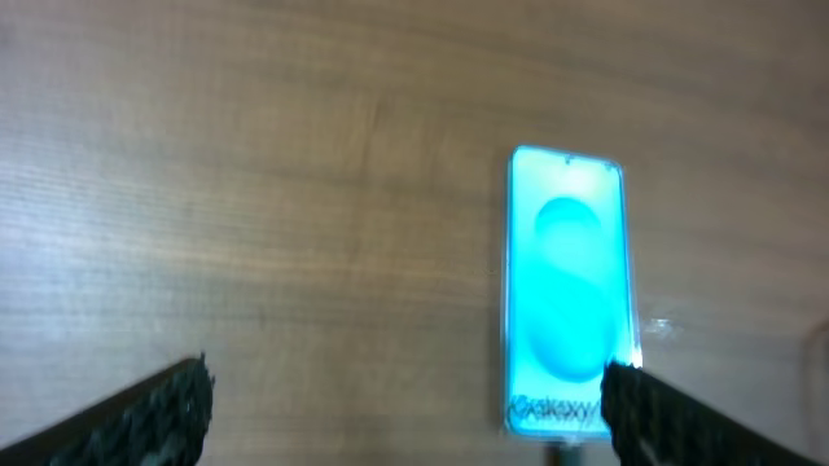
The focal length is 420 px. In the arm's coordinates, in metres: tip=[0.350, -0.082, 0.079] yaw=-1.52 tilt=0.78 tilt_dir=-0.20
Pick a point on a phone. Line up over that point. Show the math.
Phone: pixel (571, 328)
Going straight down, the gripper lands at: (361, 373)
Error right in the image ≈ 0.099 m
Error up in the image ≈ 0.021 m
Image right, in the arm's axes = (cos(yaw), sin(yaw)) = (cos(-1.52), sin(-1.52)) = (0.051, -0.999)
Image up, in the arm's axes = (-sin(yaw), cos(yaw)) = (0.999, 0.051)
Move = error right × image right + error up × image up = 0.099 × (0.051, -0.999) + 0.021 × (0.999, 0.051) = (0.026, -0.098) m
New position = tip + move = (0.350, -0.082) + (0.026, -0.098) = (0.376, -0.180) m
Length of the move = √(0.026² + (-0.098)²) = 0.101 m
Already lined up (within 0.02 m)? 0.101 ≥ 0.02, so no
